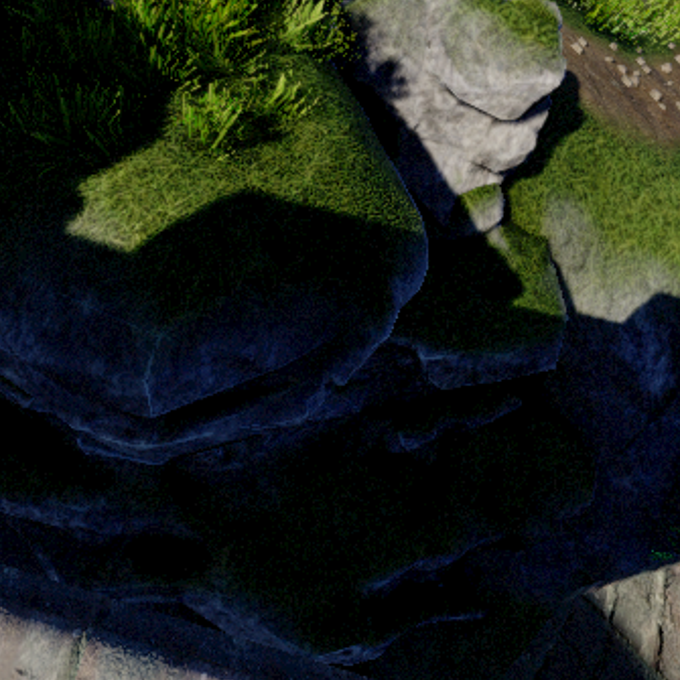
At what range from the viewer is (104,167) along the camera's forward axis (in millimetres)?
5193

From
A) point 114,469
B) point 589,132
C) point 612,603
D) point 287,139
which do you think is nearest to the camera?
point 612,603

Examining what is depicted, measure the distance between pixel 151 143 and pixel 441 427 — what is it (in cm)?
756

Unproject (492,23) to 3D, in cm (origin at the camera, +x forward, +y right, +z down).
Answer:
(867, 204, -432)

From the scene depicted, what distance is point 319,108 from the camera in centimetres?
641

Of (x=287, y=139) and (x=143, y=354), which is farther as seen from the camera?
(x=287, y=139)

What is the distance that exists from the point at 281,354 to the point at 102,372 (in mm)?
1513

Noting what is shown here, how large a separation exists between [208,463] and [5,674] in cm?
874

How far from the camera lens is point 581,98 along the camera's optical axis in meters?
12.5

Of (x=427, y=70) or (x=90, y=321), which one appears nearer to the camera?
(x=90, y=321)

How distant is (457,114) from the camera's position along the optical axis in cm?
918

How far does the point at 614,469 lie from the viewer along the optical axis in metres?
13.4

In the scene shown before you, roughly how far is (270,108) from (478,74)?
3754 mm

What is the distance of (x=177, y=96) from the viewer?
18.8 feet

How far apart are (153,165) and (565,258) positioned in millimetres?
8598

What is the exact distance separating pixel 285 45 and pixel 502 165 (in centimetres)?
448

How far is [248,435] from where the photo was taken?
20.1 ft

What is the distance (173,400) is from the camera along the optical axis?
5311mm

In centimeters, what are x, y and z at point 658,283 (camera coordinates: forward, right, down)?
(1294, 568, -118)

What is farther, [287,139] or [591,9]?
[591,9]

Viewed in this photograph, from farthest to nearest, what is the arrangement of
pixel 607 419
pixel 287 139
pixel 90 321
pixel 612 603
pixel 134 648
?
pixel 607 419 → pixel 287 139 → pixel 90 321 → pixel 612 603 → pixel 134 648

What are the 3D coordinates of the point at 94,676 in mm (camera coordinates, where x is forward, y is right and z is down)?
(1233, -454, 600)

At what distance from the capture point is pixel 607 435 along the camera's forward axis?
43.9 feet
